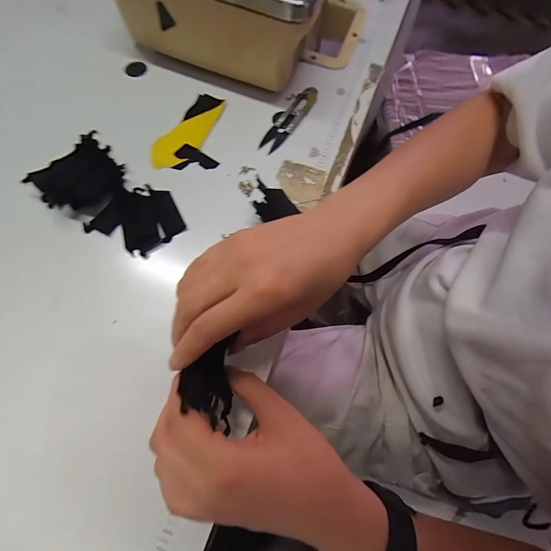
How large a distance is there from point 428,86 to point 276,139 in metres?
0.79

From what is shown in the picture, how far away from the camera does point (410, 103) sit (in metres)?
0.83

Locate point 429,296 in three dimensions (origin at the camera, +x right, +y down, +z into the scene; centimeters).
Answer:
(18.1, 2.4, 35.8)

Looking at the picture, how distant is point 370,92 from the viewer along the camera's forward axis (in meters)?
0.36

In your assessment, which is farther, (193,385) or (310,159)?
(310,159)

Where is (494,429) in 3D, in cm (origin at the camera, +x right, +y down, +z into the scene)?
(20.1, 14.1, 27.8)

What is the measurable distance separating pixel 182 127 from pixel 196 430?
29.9cm

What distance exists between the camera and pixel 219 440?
171 mm

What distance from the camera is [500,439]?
27.7cm

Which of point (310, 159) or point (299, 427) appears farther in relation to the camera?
point (310, 159)

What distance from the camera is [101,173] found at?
277mm

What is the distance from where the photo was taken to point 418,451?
14.51 inches

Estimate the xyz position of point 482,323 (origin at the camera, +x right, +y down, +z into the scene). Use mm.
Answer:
(178, 41, 261)

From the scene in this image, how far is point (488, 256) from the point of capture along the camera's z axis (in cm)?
32.2

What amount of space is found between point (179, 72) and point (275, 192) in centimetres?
21.9

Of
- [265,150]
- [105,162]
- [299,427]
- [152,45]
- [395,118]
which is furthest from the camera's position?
[395,118]

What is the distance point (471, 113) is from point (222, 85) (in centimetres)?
26.4

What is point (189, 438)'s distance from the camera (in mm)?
172

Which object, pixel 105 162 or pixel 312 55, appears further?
pixel 312 55

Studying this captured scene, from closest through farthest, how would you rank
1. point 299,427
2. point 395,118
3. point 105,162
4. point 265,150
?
1. point 299,427
2. point 105,162
3. point 265,150
4. point 395,118

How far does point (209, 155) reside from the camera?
31.8cm

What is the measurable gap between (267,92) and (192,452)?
1.183 ft

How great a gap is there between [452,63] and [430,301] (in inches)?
35.34
